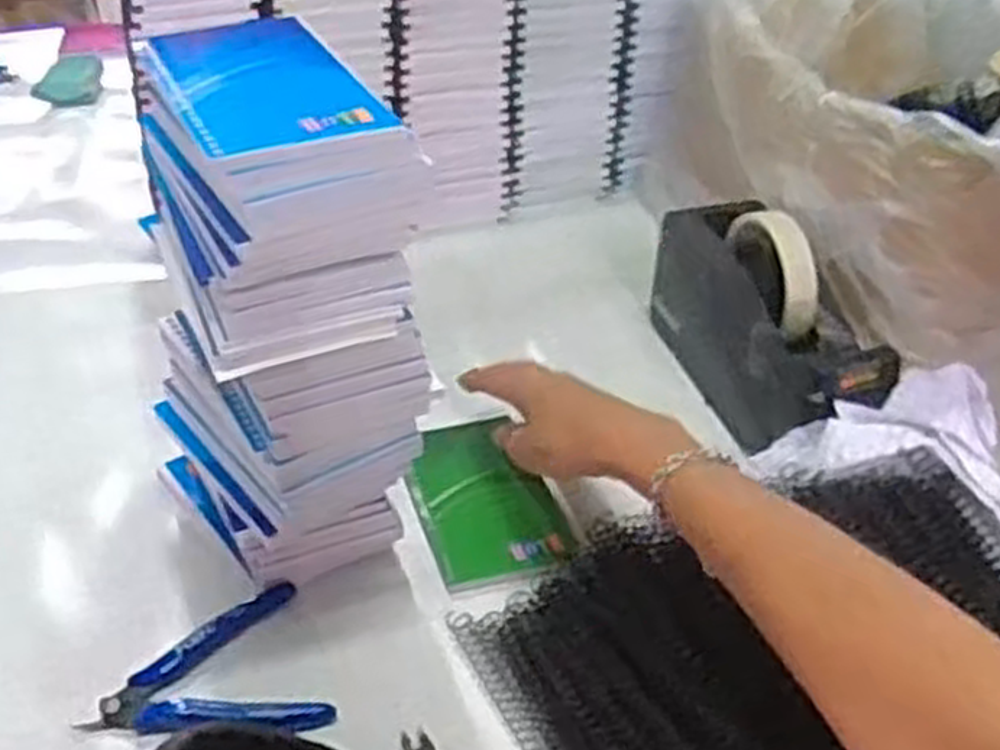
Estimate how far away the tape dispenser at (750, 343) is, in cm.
70.9
